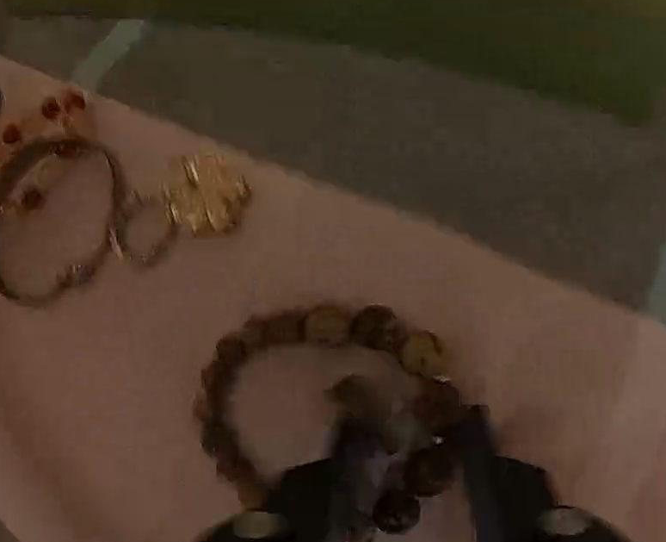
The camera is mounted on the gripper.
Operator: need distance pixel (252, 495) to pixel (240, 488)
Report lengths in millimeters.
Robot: roughly 4 mm
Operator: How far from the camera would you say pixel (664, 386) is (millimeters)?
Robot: Estimated at 111 mm.
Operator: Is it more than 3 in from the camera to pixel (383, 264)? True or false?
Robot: True.
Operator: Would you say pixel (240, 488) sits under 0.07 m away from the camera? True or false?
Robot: False.
